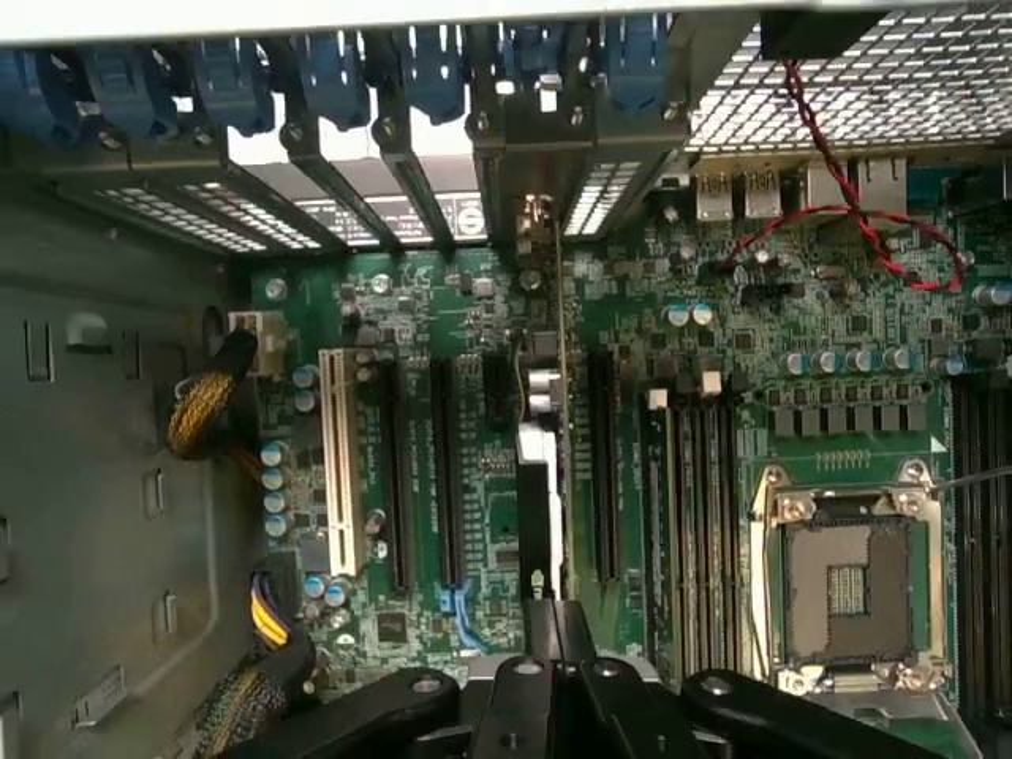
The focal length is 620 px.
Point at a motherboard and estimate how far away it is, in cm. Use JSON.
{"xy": [761, 415], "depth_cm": 24.4}
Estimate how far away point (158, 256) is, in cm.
19.6
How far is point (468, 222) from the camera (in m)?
0.211
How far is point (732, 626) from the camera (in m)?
0.245
